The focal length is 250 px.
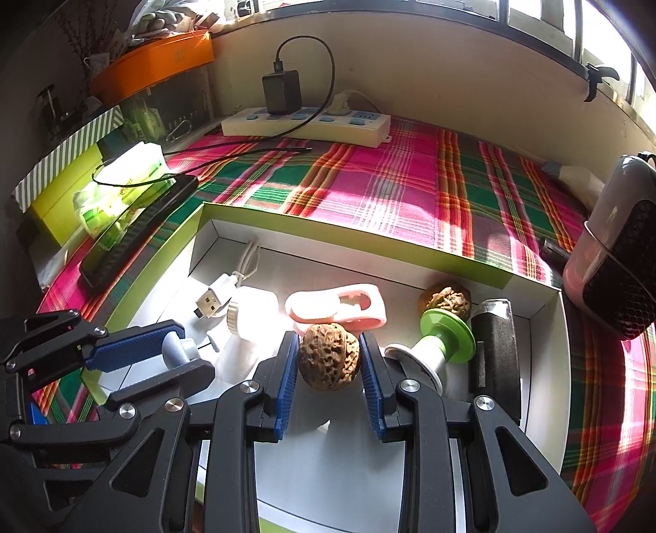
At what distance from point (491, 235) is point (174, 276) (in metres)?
0.244

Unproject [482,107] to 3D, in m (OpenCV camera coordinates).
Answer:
(0.243, -0.260, 0.270)

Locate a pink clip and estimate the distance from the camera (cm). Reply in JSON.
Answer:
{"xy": [340, 306], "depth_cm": 12.2}

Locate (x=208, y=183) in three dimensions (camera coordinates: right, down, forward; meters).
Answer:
(-0.130, -0.101, 0.244)

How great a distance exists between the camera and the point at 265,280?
15.8 cm

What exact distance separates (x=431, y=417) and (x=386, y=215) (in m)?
0.158

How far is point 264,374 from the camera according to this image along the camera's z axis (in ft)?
0.288

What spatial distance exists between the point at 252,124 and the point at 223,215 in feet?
0.766

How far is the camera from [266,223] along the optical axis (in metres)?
0.153

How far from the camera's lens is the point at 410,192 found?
211 millimetres

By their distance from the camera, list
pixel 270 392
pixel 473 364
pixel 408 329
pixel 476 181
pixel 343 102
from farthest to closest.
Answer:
1. pixel 343 102
2. pixel 476 181
3. pixel 408 329
4. pixel 473 364
5. pixel 270 392

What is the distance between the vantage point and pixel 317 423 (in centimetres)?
10.6

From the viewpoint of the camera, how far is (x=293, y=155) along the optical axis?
0.267 meters

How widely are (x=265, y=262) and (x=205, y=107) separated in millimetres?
455

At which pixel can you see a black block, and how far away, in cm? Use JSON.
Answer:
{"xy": [494, 348], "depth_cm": 9.5}

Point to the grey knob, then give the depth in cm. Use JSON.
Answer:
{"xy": [175, 348], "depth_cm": 10.0}

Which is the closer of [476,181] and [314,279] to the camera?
[314,279]

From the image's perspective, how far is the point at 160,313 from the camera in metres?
0.143

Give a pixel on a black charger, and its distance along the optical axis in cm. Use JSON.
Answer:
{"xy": [281, 92], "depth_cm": 27.6}

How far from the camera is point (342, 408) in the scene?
0.110m

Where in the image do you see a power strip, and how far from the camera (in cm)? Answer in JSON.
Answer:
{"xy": [312, 120], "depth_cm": 28.1}

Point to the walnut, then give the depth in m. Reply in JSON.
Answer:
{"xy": [329, 355], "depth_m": 0.101}

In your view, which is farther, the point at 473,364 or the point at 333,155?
the point at 333,155
